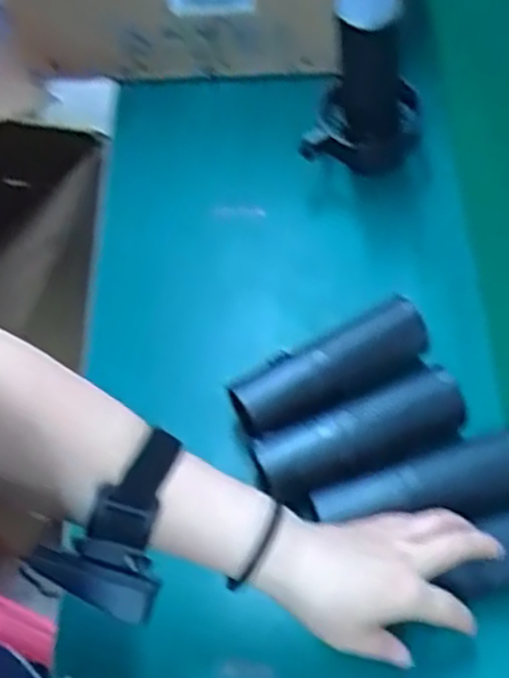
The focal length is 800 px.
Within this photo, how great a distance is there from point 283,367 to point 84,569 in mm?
231

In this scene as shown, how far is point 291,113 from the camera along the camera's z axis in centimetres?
90.3

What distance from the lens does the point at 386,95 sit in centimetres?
74.7

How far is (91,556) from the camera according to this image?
44.3 cm

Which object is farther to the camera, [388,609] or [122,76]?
[122,76]

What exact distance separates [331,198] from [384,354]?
233 millimetres

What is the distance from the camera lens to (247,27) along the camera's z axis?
2.812ft

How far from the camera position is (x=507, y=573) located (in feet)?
1.74

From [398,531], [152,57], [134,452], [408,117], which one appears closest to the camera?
[134,452]

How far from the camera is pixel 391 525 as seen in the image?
491mm

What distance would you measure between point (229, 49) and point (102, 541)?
0.60 m

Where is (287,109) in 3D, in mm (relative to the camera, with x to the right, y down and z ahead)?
(39, -244, 903)

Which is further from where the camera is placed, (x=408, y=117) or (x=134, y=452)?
(x=408, y=117)

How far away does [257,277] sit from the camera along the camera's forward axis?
2.362 ft

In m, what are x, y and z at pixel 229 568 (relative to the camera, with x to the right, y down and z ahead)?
(-0.014, 0.130, 0.442)

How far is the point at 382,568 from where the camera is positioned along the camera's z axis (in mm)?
455

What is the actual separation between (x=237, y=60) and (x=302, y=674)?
24.69 inches

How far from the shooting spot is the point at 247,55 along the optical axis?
877 millimetres

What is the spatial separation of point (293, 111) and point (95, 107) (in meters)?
0.54

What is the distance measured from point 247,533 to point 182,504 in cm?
4.0

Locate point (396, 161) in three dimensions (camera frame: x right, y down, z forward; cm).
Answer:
(13.9, -17.0, 79.3)

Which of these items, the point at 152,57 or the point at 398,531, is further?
the point at 152,57

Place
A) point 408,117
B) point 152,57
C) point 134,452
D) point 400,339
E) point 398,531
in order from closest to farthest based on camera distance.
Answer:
point 134,452 < point 398,531 < point 400,339 < point 408,117 < point 152,57
